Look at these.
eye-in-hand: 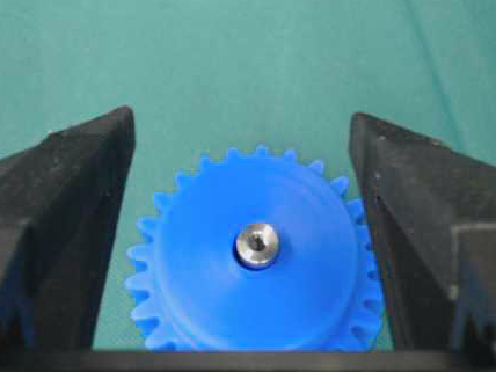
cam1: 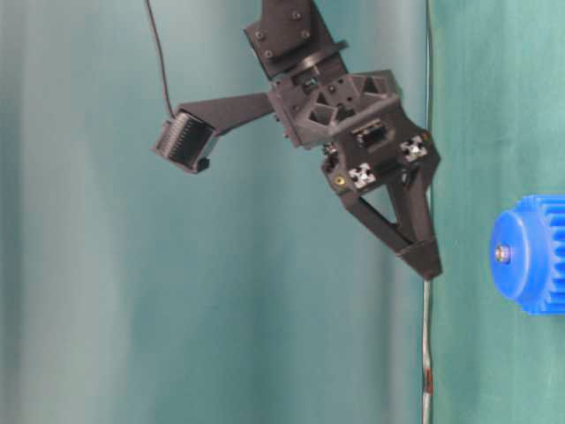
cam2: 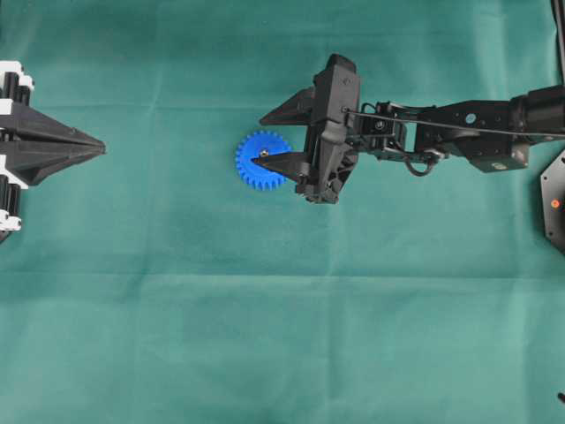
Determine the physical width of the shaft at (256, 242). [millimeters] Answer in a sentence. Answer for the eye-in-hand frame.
I'd estimate 13 mm.
